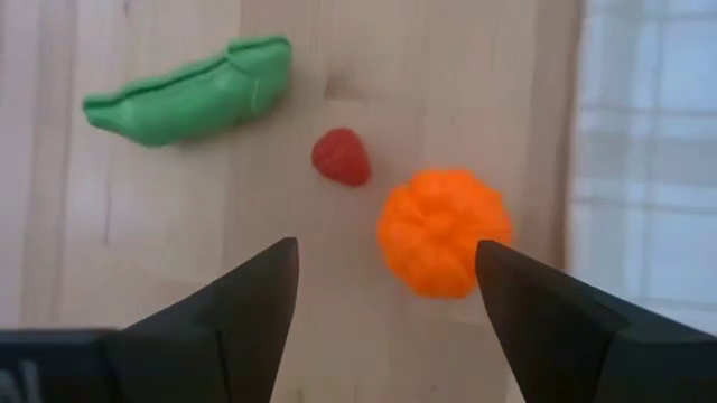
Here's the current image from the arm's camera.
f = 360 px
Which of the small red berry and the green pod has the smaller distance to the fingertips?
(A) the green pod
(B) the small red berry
B
